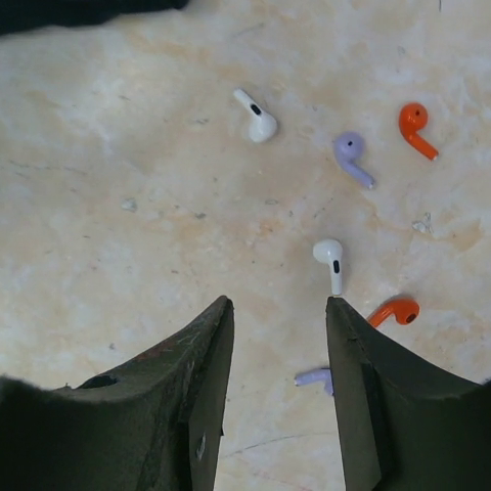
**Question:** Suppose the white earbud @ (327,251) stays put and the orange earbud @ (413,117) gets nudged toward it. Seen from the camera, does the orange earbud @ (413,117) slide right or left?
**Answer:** left

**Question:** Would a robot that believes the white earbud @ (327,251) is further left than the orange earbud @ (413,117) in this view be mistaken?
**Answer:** no

